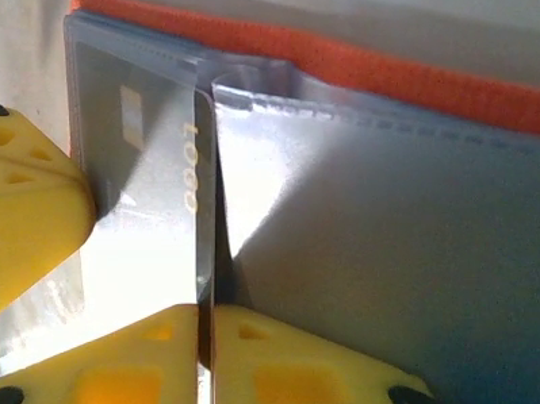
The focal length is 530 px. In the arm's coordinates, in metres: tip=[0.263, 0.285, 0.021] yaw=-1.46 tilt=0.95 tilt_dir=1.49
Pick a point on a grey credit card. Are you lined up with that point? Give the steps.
Grey credit card: pixel (136, 166)
Going straight down, the gripper lands at: (249, 312)
Error right in the picture ≈ -0.026 m
Error up in the picture ≈ 0.023 m
Picture right, in the arm's axes = (cos(yaw), sin(yaw)) = (cos(-1.46), sin(-1.46)) = (0.111, -0.994)
Picture up, in the arm's axes = (-sin(yaw), cos(yaw)) = (0.994, 0.111)
Move = error right × picture right + error up × picture up = -0.026 × (0.111, -0.994) + 0.023 × (0.994, 0.111) = (0.020, 0.028) m
Goal = tip + move = (0.263, 0.285) + (0.020, 0.028) = (0.283, 0.313) m
Distance to move = √(0.020² + 0.028²) = 0.034 m
Lined up (within 0.02 m)? 0.034 ≥ 0.02, so no
